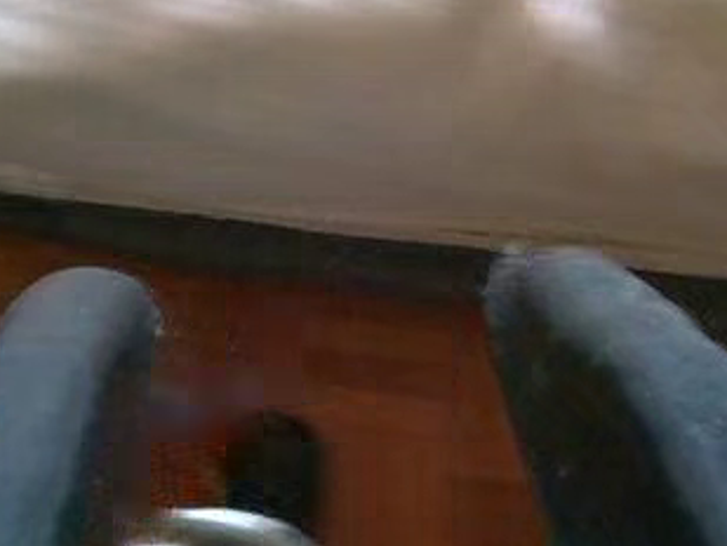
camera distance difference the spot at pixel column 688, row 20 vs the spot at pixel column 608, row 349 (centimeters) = 19.5
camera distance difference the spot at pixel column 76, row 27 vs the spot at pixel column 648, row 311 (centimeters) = 19.6
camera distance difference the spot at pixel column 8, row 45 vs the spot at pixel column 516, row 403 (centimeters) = 19.0
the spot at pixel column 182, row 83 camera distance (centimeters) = 29.5
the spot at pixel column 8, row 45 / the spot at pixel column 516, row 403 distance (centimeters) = 24.3
